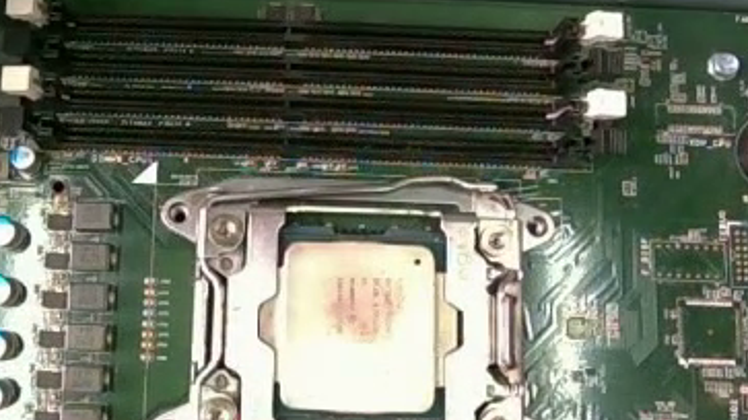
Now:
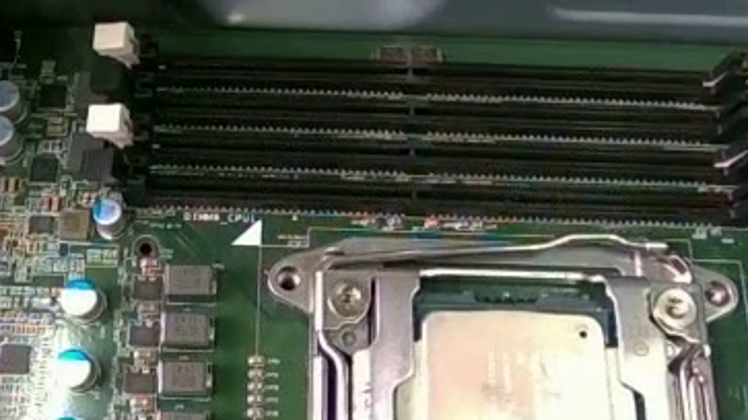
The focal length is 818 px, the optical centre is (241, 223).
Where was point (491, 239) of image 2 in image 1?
[350, 179]
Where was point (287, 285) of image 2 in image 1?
[178, 217]
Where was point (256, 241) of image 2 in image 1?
[152, 180]
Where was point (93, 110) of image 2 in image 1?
[6, 70]
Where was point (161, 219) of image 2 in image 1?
[72, 161]
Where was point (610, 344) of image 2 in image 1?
[440, 270]
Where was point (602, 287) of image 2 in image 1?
[438, 221]
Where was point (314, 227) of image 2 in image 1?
[202, 168]
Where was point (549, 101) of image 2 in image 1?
[410, 57]
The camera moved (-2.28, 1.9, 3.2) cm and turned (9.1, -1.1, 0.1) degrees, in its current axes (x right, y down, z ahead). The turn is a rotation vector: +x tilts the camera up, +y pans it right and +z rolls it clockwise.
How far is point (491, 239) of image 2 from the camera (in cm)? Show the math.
Match in image 1: (350, 179)
Lens distortion: small
Without the rotation = (350, 179) rotated by (-9.1, 1.1, -0.1) degrees = (367, 309)
Shift in x = 367 - 491 = -124 px
Pixels from centre = 367 - 241 = 126 px
Depth = (focal length * move right - pixels from centre * move ahead) / shift = (818 * (-2.28) - 126 * 3.2) / (-124) = (-1865.04 - 403.2) / (-124) = -2268.24 / (-124) = 18.3 cm
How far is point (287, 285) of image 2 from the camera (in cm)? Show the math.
Match in image 1: (178, 217)
Lens distortion: small
Without the rotation = (178, 217) rotated by (-9.1, 1.1, -0.1) degrees = (193, 348)
Shift in x = 193 - 287 = -94 px
Pixels from centre = 193 - 241 = -48 px
Depth = (focal length * move right - pixels from centre * move ahead) / shift = (818 * (-2.28) - (-48) * 3.2) / (-94) = (-1865.04 - (-153.6)) / (-94) = -1711.44 / (-94) = 18.2 cm
